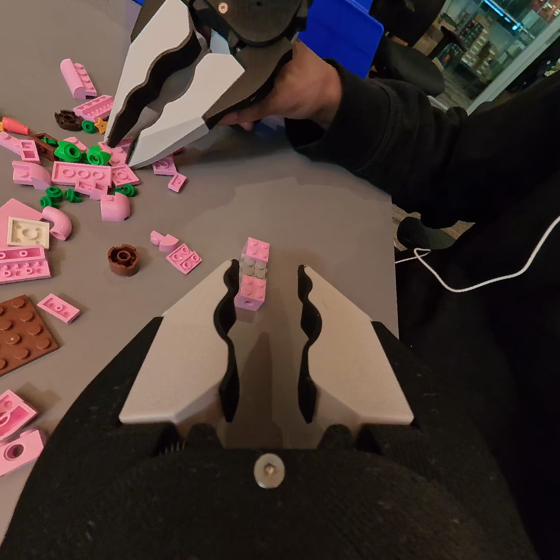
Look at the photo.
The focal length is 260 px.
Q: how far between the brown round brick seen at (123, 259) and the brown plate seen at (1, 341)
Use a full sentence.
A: Measured point to point, the brown round brick seen at (123, 259) and the brown plate seen at (1, 341) are 0.065 m apart.
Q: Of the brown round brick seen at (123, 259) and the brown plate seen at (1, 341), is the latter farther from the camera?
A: no
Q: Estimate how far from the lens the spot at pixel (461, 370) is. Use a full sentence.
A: Looking through the camera, the spot at pixel (461, 370) is about 0.195 m away.
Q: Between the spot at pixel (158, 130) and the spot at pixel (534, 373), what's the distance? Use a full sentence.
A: The straight-line distance between the spot at pixel (158, 130) and the spot at pixel (534, 373) is 0.293 m.
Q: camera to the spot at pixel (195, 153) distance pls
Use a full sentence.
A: The camera sees the spot at pixel (195, 153) at a depth of 0.230 m.
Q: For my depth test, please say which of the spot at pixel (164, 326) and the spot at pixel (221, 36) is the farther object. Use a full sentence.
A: Out of the spot at pixel (164, 326) and the spot at pixel (221, 36), the one further from the camera is the spot at pixel (221, 36).
